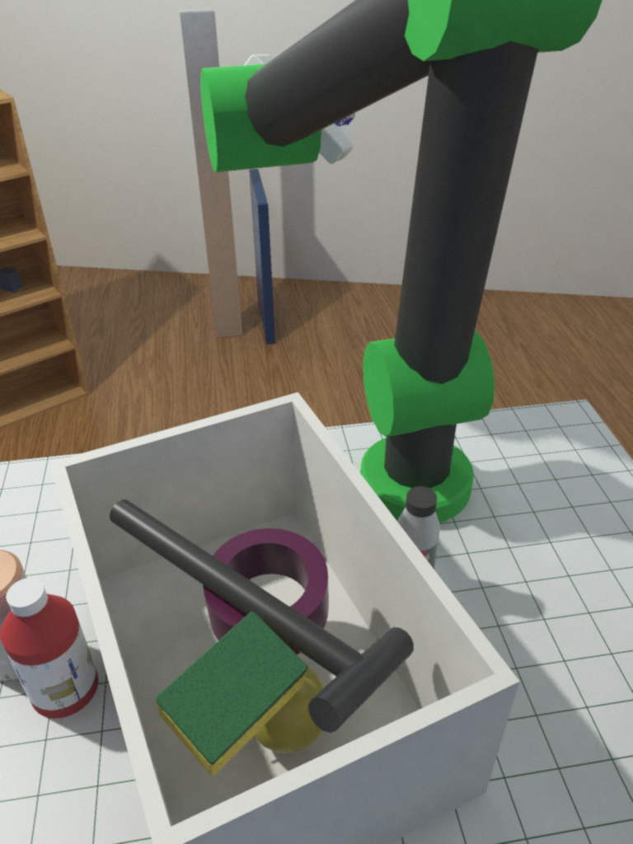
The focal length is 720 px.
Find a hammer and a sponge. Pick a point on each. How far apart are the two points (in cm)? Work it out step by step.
Hammer: at (280, 620), depth ≈ 57.4 cm
Sponge: at (232, 691), depth ≈ 52.5 cm
Offset in the image plane ≈ 5.1 cm
Depth offset = 57.4 - 52.5 = 4.9 cm
Straight-line distance = √(offset in the image plane² + depth offset²) = √(5.1² + 4.9²) = 7.1 cm
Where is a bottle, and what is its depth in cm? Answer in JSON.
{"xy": [48, 650], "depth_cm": 60.4}
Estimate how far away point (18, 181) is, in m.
2.273
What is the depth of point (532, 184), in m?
2.948
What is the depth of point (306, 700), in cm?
59.7
